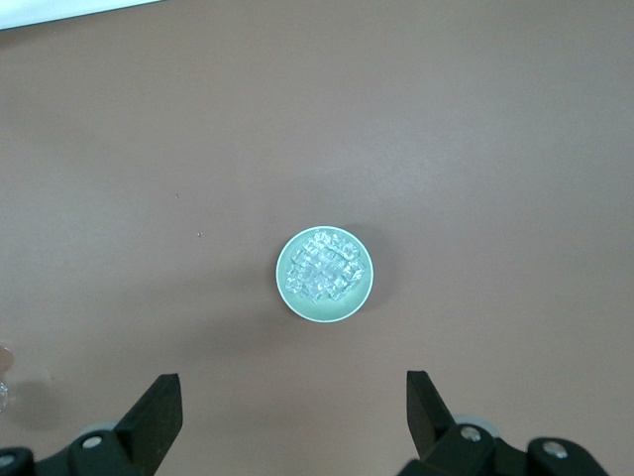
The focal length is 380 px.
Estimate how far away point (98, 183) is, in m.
0.593
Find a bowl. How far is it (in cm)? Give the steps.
Position in the image: (293, 299)
Endpoints: (275, 274), (372, 274)
Apparent span = 372 - 275 = 97 px
Real span ≈ 13.5 cm
Depth = focal length * real span / apparent span = 380 * 13.5 / 97 = 52.9 cm
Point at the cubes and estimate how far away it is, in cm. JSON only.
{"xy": [324, 268], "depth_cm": 55.4}
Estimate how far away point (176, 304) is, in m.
0.599
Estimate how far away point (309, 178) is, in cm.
57.3
